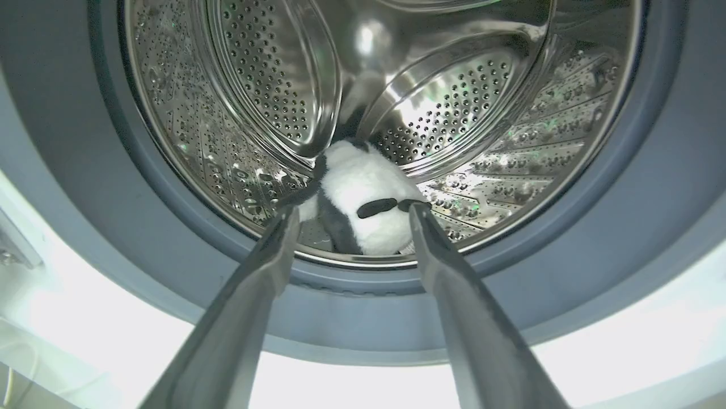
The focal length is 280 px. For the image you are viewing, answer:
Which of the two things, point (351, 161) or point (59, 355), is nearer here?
point (59, 355)

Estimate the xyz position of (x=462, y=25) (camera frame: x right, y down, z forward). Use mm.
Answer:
(158, -258, 405)

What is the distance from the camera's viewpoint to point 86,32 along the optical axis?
0.129m

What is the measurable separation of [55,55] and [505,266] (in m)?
0.283

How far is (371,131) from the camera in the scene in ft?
1.672

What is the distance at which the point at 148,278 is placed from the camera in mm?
166

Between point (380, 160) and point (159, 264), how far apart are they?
0.291m

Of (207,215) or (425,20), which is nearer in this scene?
(207,215)

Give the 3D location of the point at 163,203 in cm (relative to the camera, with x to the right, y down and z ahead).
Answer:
(-14.1, 0.4, 20.0)

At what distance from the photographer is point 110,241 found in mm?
150

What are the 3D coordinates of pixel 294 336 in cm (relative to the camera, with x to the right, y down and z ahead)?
(-4.7, 10.4, 20.6)

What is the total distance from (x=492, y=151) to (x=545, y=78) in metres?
0.127

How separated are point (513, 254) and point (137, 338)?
301 millimetres

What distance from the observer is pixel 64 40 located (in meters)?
0.115

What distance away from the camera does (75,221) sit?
0.139 m

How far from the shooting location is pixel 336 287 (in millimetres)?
257

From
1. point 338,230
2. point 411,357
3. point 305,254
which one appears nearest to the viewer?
point 411,357

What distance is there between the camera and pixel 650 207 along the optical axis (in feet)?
0.420

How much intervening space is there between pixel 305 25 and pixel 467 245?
1.310 feet

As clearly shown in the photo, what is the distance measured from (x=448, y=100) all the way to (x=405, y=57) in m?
0.104

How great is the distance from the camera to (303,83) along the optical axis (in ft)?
1.547

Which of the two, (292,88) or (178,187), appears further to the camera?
(292,88)

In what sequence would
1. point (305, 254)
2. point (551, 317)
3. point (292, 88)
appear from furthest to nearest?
point (292, 88), point (305, 254), point (551, 317)
